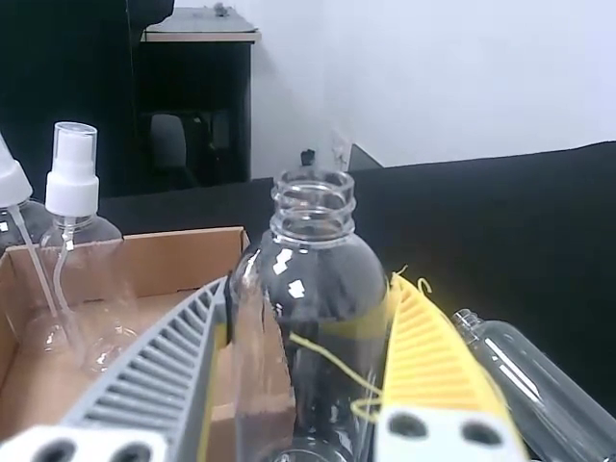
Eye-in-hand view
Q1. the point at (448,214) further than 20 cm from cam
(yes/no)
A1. yes

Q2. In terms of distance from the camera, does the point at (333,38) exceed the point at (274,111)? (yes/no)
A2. no

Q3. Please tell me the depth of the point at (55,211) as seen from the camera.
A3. 21.9 cm

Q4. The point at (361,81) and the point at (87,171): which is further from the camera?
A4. the point at (361,81)

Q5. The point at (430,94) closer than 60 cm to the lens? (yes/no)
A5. no

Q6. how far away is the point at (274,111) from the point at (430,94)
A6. 71.3 cm

